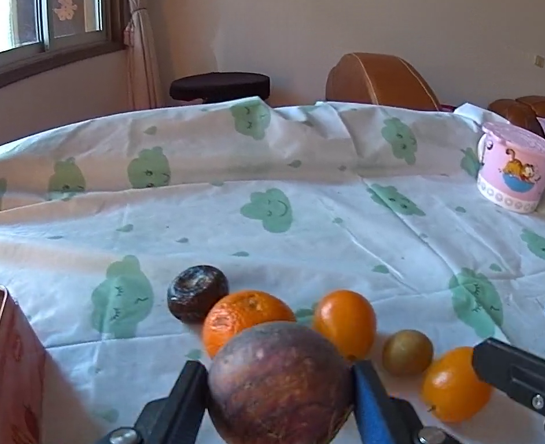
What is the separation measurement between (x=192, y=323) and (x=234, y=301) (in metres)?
0.044

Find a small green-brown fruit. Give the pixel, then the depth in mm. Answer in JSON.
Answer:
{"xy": [408, 352], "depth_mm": 159}

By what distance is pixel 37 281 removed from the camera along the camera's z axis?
0.725 ft

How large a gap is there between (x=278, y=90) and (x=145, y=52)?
0.952 meters

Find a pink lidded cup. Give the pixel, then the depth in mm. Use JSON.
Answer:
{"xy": [517, 175], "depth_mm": 327}

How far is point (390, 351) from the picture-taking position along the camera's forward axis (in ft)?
0.539

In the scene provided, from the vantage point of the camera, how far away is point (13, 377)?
0.400ft

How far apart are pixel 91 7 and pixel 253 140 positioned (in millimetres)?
2129

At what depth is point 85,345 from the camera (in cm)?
17.6

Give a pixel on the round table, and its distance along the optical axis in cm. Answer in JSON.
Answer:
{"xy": [288, 207], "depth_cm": 31.4}

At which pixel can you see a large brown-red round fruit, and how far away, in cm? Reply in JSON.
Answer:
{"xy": [280, 390], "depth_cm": 9.0}

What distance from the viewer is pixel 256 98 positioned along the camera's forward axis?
42.1cm

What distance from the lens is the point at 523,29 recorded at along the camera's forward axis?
1.861 meters

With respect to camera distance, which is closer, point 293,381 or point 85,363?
point 293,381

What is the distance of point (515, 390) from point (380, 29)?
2.521 meters

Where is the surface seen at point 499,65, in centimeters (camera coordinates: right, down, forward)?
(164.9, -124.0, 205.7)

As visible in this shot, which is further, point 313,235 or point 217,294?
point 313,235

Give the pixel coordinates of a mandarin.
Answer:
(245, 320)

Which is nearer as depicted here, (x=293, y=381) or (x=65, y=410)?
(x=293, y=381)

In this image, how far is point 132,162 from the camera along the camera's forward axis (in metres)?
0.341

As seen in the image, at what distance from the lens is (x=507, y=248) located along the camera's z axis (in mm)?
278

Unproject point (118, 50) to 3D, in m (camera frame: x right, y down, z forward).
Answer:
(-0.953, -1.116, 1.896)
